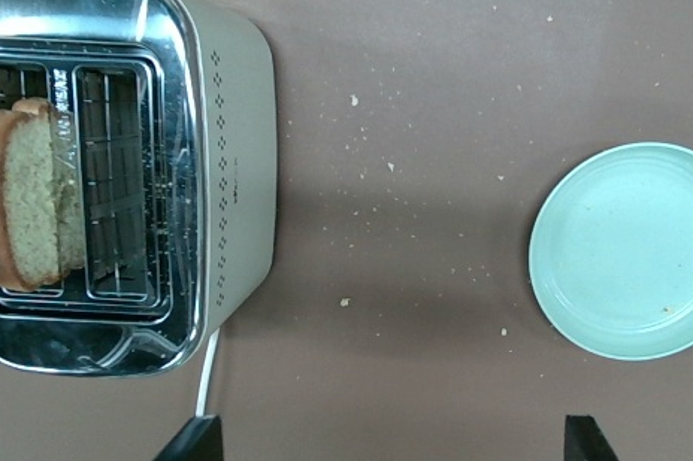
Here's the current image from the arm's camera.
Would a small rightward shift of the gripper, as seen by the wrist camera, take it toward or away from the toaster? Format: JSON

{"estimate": "away from"}

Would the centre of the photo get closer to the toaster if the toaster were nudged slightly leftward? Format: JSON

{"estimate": "no"}

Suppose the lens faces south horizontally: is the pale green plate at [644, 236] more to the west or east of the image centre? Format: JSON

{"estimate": "west"}

